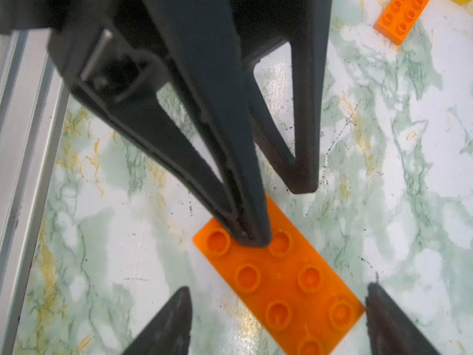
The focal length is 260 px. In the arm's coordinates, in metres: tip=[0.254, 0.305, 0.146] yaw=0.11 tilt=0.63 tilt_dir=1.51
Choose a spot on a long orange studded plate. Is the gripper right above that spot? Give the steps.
Long orange studded plate: pixel (308, 279)
Going straight down, the gripper lands at: (285, 303)
Error right in the picture ≈ 0.008 m
Error up in the picture ≈ 0.008 m
Picture right, in the arm's axes = (cos(yaw), sin(yaw)) = (cos(0.11), sin(0.11)) = (0.994, 0.110)
Picture up, in the arm's axes = (-sin(yaw), cos(yaw)) = (-0.110, 0.994)
Move = error right × picture right + error up × picture up = 0.008 × (0.994, 0.110) + 0.008 × (-0.110, 0.994) = (0.007, 0.009) m
Goal = tip + move = (0.254, 0.305) + (0.007, 0.009) = (0.261, 0.314) m
Length of the move = √(0.007² + 0.009²) = 0.011 m
Lined up (within 0.02 m)? 0.011 < 0.02, so yes
